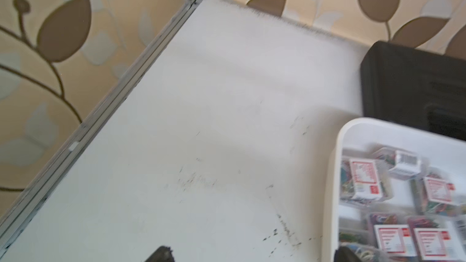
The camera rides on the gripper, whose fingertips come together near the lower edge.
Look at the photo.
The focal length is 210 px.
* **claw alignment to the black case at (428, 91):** Right 288 millimeters, up 4 millimeters.
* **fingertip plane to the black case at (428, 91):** 276 millimeters.
